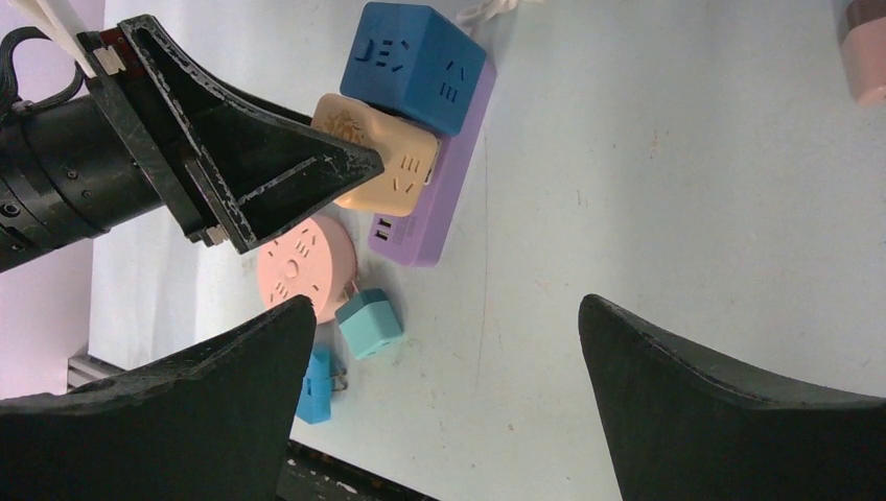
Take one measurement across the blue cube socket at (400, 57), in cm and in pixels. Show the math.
Actual span ~ 8.0 cm
Opposite edges: (354, 41), (476, 84)
Apparent span = sqrt((476 - 354)**2 + (84 - 41)**2) = 129 px
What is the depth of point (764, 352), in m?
0.238
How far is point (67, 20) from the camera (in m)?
0.167
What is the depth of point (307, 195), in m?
0.228
